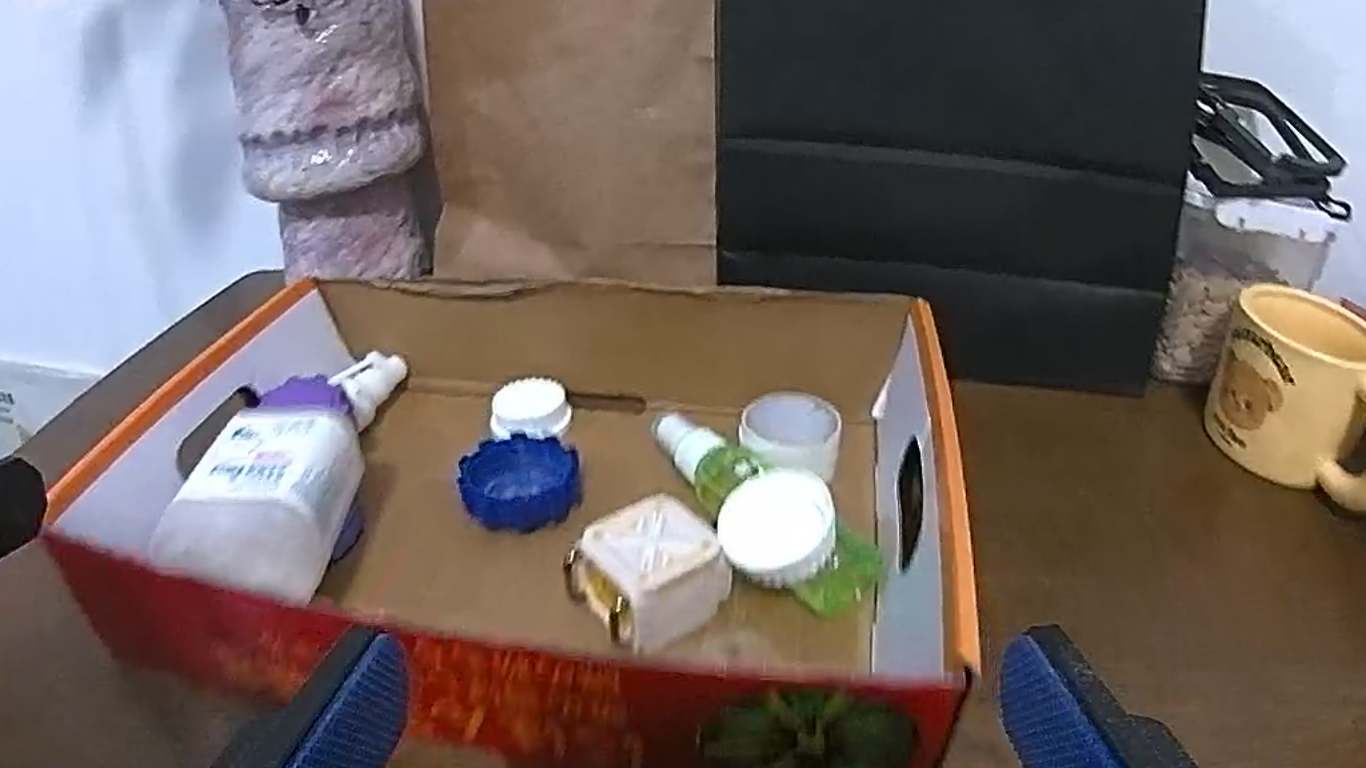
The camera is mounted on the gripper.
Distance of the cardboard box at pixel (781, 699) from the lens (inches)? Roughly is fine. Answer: around 8 in
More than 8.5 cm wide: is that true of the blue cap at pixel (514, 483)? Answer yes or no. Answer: no
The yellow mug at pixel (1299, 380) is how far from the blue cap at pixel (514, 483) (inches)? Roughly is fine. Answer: around 15 in
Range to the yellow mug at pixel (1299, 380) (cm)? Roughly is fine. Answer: around 32 cm
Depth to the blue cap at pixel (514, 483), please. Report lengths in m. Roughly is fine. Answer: around 0.33 m
